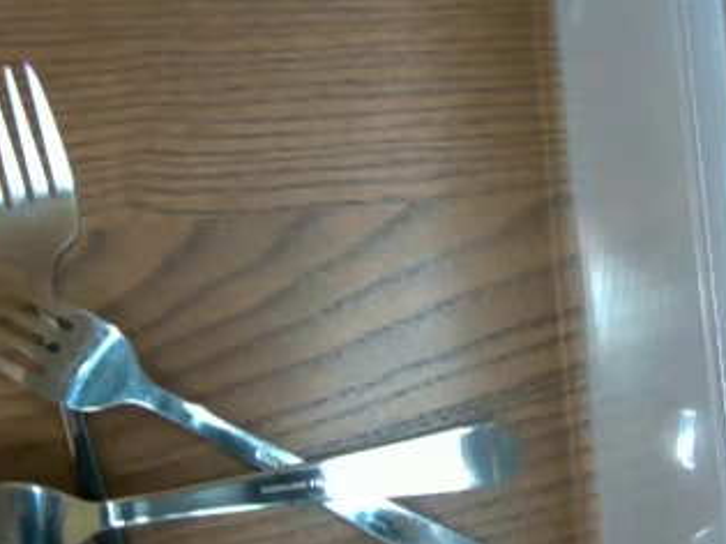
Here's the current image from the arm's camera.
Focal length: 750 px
**How far away does pixel 690,70 sit from the point where this was shot? Report lengths in m. Answer in a sentence.**
The z-distance from the camera to pixel 690,70 is 0.143m.

**how far away is pixel 127,413 from the camera in this shot
Report lengths in m. Answer in a sentence.**
In this image, the depth of pixel 127,413 is roughly 0.213m.

**what depth is pixel 238,86 at
Report lengths in m. Answer in a sentence.**
In camera coordinates, pixel 238,86 has a depth of 0.235m.

